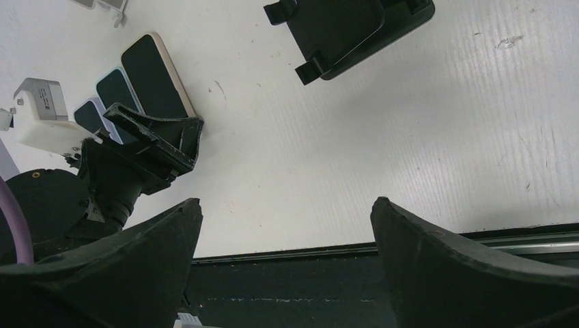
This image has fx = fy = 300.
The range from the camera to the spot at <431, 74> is 263 mm.
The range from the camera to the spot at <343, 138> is 318 mm.
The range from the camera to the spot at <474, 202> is 282 mm.
